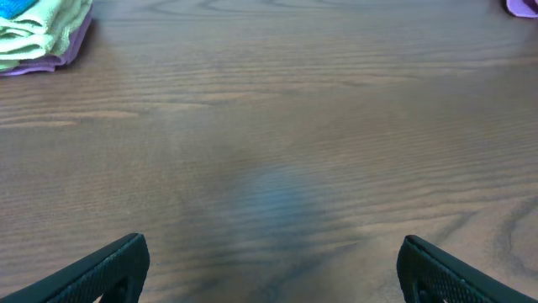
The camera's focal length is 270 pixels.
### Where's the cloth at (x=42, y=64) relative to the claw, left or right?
left

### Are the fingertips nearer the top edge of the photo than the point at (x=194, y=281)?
yes

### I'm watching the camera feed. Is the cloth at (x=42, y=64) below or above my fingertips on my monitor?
above

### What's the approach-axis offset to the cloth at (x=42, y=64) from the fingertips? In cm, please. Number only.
25

